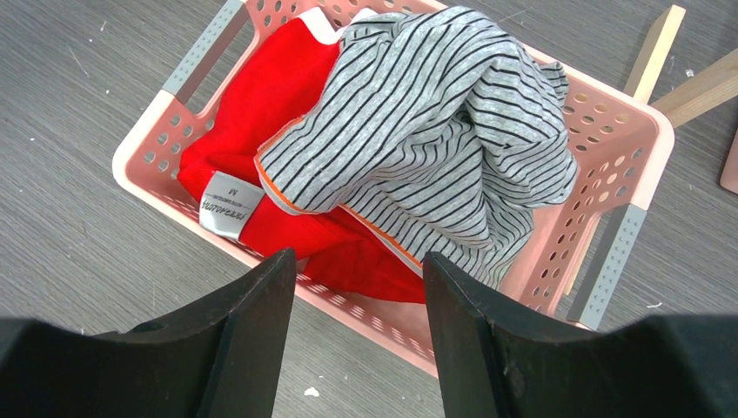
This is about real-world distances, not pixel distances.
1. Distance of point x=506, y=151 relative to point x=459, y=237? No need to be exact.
~2 in
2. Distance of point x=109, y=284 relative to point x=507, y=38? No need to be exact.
~13 in
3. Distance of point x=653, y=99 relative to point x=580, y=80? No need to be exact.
~6 in
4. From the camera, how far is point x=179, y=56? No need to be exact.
~13 in
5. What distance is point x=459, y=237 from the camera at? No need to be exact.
~9 in
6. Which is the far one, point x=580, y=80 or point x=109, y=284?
point x=109, y=284
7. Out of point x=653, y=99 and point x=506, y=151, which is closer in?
point x=506, y=151
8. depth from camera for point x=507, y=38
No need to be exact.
~7 in
